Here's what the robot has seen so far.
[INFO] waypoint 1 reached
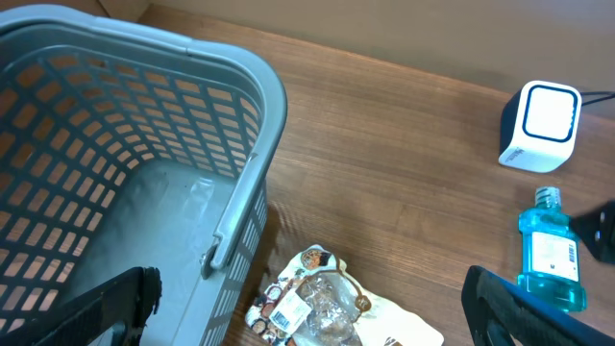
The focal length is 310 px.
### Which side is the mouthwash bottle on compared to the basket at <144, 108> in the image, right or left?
Right

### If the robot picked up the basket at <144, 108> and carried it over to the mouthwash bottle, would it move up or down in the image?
Down

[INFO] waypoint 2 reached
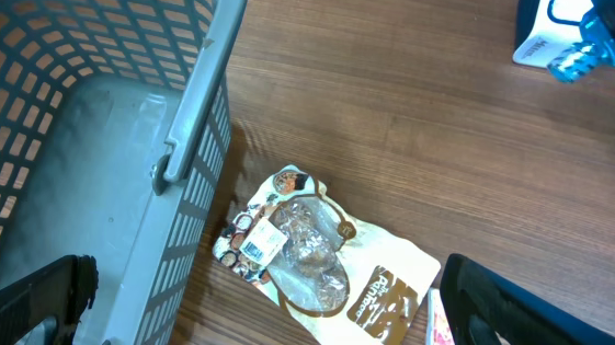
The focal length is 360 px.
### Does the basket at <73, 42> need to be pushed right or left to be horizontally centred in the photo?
Right

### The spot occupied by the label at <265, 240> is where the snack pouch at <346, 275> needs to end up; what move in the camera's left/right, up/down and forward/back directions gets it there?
90 millimeters to the left / 35 millimeters up / 19 millimeters forward

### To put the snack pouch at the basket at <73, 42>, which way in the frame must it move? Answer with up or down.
Up

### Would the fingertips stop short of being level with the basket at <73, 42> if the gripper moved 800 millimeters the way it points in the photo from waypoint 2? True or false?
False

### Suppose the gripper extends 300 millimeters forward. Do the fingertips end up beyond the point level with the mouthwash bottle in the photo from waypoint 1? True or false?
True

